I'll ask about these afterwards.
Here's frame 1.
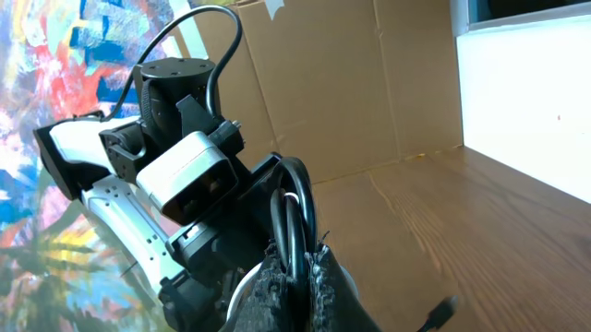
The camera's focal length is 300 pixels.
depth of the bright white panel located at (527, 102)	70.6 centimeters
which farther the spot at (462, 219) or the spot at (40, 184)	the spot at (40, 184)
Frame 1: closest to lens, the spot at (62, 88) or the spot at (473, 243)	the spot at (473, 243)
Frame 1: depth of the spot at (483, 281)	49.9 centimeters
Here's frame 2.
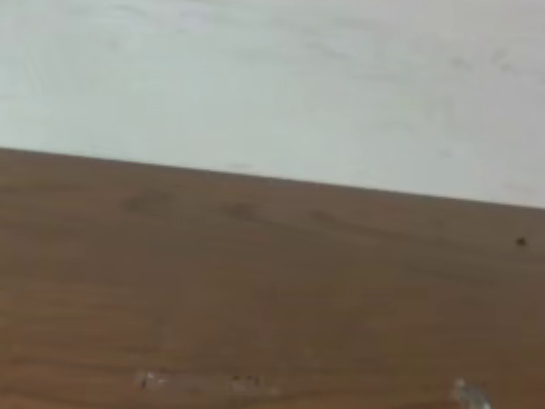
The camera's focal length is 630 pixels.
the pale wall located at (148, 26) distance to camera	56.1 centimeters
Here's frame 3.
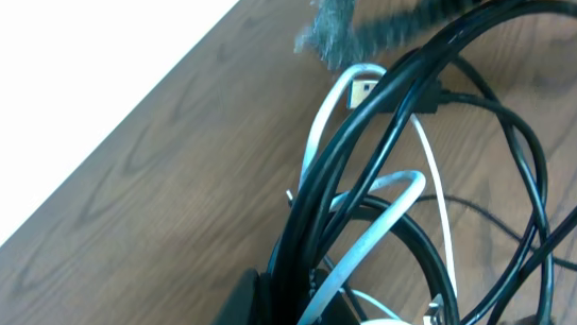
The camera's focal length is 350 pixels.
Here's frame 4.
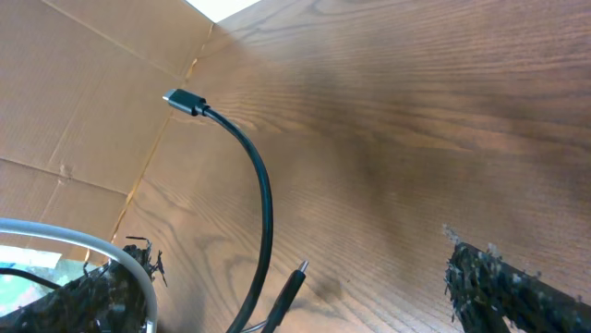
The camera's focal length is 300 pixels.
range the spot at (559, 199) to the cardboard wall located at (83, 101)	95.8 centimeters
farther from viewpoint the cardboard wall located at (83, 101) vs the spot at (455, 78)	the cardboard wall located at (83, 101)
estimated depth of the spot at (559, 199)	20.6 centimeters
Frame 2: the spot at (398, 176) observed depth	66.5 centimeters
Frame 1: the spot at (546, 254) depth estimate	51.6 centimeters
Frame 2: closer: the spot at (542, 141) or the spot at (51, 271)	the spot at (51, 271)
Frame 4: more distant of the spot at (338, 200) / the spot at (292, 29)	the spot at (292, 29)
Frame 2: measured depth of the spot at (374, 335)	43.8 centimeters
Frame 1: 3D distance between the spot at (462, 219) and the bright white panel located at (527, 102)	32.8 centimeters
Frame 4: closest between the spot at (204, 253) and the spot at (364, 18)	the spot at (364, 18)
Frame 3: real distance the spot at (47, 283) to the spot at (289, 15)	54.5 centimeters
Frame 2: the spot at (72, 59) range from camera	56.0 centimeters
